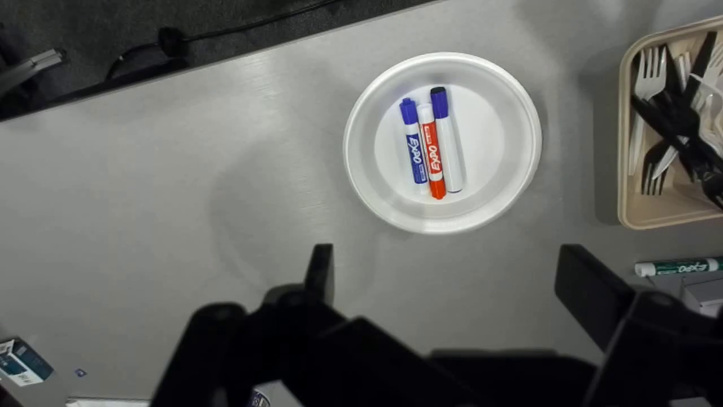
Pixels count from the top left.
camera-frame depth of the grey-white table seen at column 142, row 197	57.2 centimetres.
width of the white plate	22.4 centimetres.
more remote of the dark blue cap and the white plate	The white plate.
